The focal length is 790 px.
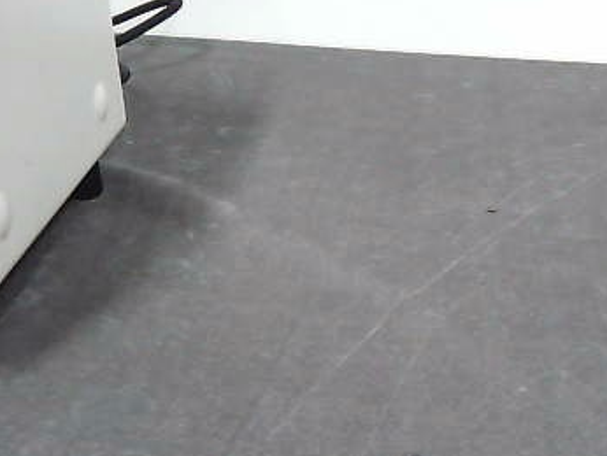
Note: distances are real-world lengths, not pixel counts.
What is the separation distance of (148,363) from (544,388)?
0.162 metres

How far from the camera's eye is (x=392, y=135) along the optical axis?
538mm

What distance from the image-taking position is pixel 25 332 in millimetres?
343

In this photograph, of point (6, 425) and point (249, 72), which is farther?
point (249, 72)

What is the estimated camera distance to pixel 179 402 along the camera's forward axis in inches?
12.03

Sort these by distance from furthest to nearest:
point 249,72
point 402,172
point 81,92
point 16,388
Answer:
point 249,72 > point 402,172 > point 81,92 > point 16,388

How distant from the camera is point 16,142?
332mm

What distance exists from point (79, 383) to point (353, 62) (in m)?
0.425

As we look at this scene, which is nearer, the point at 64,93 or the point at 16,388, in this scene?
the point at 16,388

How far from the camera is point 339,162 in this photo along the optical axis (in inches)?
19.64

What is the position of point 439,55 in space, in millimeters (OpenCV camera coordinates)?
(118, -150, 694)

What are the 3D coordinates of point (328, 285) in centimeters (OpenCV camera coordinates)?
(1.2, 2.7, 37.7)

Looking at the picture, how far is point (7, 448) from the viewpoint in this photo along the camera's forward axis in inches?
11.24

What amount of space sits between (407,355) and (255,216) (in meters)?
0.140

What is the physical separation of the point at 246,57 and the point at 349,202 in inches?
10.45

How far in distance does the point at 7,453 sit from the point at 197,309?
0.103 metres

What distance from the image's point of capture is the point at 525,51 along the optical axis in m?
0.682

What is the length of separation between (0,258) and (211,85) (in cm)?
31.6

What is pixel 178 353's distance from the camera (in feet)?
1.088

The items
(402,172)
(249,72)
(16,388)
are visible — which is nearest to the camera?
(16,388)

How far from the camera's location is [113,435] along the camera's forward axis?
0.290 metres

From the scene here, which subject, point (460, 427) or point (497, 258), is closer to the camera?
point (460, 427)

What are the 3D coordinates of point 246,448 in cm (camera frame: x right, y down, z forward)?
(-2.1, 8.0, 28.4)
